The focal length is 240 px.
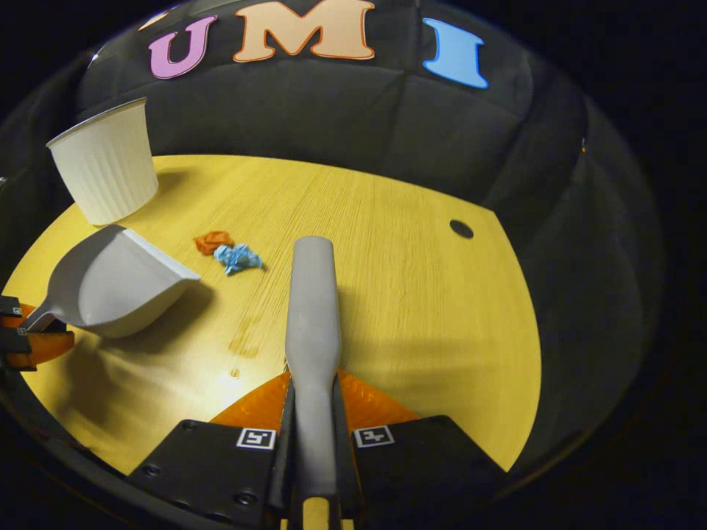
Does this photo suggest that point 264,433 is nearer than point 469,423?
Yes

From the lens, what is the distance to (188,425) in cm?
5.2

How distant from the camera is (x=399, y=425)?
69 millimetres

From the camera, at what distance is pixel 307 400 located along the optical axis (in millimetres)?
93

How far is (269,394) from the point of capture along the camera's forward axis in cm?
9.7

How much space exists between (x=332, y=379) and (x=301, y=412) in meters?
0.027

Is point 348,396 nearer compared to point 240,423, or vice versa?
point 240,423

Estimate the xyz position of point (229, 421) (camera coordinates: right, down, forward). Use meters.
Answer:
(-0.048, 0.075, 0.067)

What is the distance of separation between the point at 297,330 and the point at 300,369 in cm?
2.4

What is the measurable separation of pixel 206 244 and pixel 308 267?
0.614 ft

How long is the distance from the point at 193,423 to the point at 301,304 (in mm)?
92

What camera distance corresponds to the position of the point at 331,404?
9.6 centimetres

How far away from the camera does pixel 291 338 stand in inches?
4.61

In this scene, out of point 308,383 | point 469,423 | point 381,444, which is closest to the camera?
point 381,444

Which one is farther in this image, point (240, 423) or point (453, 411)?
point (453, 411)

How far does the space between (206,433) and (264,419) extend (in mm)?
28

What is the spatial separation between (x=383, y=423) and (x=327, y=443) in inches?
1.08

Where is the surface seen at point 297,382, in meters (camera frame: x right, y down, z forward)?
(-0.026, 0.066, 0.101)

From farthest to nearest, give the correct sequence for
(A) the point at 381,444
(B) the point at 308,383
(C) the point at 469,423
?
(C) the point at 469,423 → (B) the point at 308,383 → (A) the point at 381,444

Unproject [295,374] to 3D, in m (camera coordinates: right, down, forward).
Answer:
(-0.027, 0.062, 0.104)

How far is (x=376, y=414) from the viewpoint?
0.086 metres

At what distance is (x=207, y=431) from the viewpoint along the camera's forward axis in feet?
0.171

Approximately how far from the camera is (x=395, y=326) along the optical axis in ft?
0.788
